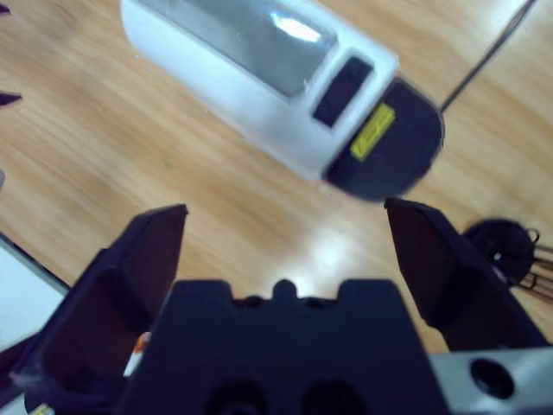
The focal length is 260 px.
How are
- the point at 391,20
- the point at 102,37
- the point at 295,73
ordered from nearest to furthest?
the point at 295,73, the point at 391,20, the point at 102,37

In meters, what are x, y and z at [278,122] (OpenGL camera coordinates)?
(-0.004, 0.071, -0.187)

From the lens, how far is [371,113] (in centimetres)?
21.3

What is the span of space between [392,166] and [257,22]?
5.76 inches

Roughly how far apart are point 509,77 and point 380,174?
1.037ft

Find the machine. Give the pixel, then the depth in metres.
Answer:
[259, 78], 0.171 metres

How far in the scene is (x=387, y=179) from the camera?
0.218m

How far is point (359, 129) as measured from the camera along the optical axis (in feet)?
0.708

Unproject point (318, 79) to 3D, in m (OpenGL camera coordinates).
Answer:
(0.022, 0.090, -0.165)

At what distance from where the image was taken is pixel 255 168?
394mm

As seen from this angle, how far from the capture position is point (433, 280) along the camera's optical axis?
89 millimetres

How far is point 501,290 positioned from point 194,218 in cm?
39.7

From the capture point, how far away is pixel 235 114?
0.212 metres

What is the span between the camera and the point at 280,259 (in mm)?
406

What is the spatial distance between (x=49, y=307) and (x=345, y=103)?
0.583 metres

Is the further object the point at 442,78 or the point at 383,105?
the point at 442,78

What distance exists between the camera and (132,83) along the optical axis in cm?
39.5

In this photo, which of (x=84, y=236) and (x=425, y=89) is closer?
(x=425, y=89)
